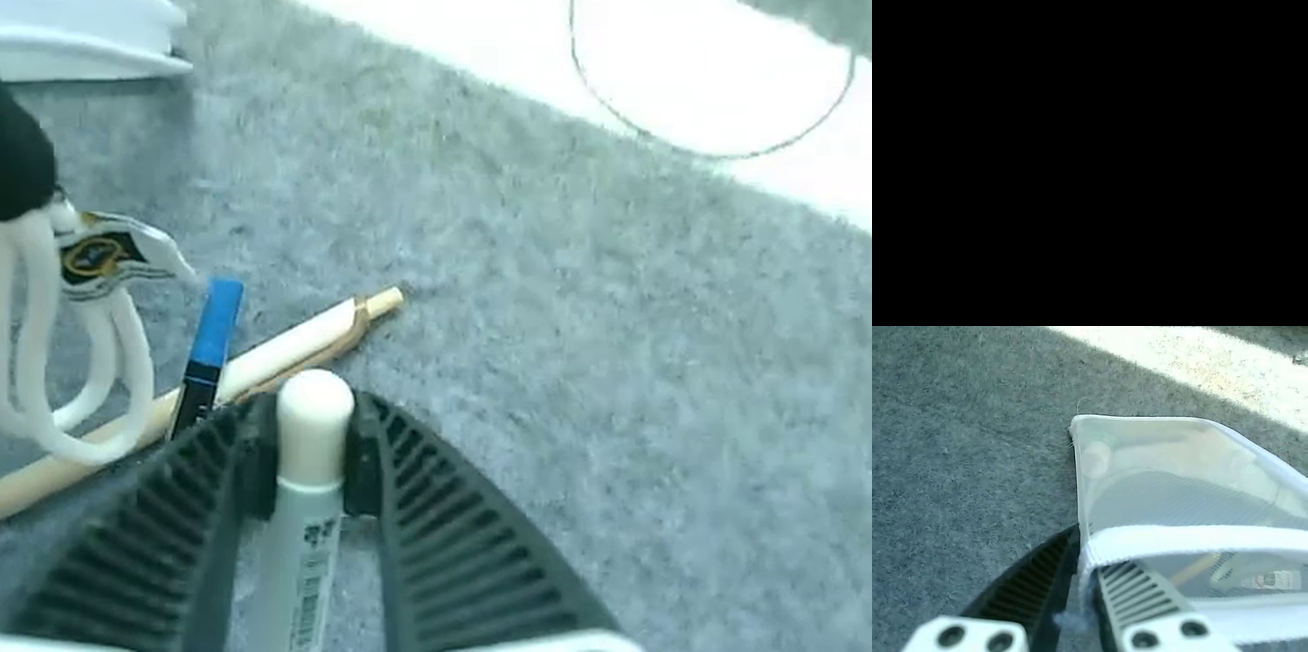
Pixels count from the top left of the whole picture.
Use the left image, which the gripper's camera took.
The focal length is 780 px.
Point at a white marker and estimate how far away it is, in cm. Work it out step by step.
Pixel: (295, 562)
Endpoints: (267, 524), (339, 532)
Size in the image = sqrt((339 - 267)^2 + (532 - 524)^2) = 72 px
True size ≈ 1.2 cm
Distance = focal length * true size / size in the image = 780 * 1.2 / 72 = 13.0 cm
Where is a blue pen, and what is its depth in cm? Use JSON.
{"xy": [212, 346], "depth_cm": 22.2}
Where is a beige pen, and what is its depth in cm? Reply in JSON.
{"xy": [282, 354], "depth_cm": 22.9}
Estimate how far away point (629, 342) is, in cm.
23.5
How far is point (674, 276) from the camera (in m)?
0.241
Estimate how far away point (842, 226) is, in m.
0.244
